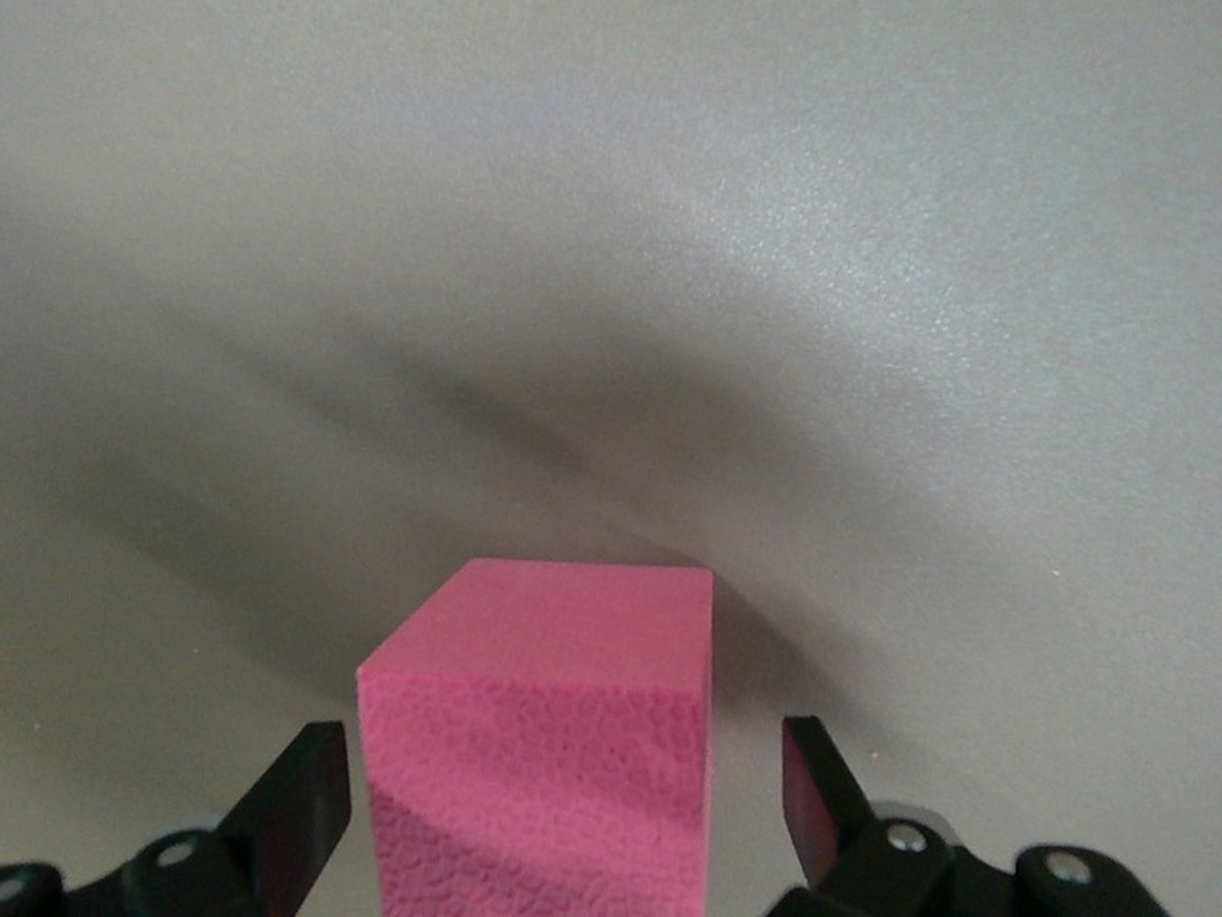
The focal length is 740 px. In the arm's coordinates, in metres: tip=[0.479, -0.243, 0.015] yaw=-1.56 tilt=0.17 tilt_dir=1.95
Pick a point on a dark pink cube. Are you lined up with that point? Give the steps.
Dark pink cube: at (545, 738)
Where the gripper would land: (566, 730)
Offset right in the picture: about 0.005 m (measured in the arm's xy plane; from this camera angle, the point appears left of the landing spot)
Offset up in the picture: about 0.021 m
Picture right, in the arm's axes = (cos(yaw), sin(yaw)) = (cos(-1.56), sin(-1.56)) = (0.011, -1.000)
Picture up, in the arm's axes = (-sin(yaw), cos(yaw)) = (1.000, 0.011)
Move = offset right * picture right + offset up * picture up = 0.005 * (0.011, -1.000) + 0.021 * (1.000, 0.011) = (0.021, -0.005) m
Target = tip + move = (0.479, -0.243) + (0.021, -0.005) = (0.500, -0.248) m
Length of the move = sqrt(0.021^2 + (-0.005)^2) = 0.022 m
Lined up (within 0.02 m)? 0.022 >= 0.02, so no
